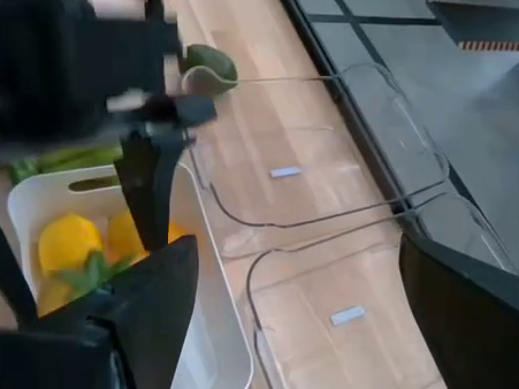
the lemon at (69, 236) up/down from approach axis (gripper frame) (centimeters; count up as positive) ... -8.0
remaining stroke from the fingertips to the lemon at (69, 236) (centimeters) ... 16.7
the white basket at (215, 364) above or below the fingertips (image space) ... below
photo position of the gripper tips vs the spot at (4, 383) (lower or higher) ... higher
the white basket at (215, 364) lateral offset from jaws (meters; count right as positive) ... -0.048
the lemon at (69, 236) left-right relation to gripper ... left
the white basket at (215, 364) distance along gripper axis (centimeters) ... 15.1
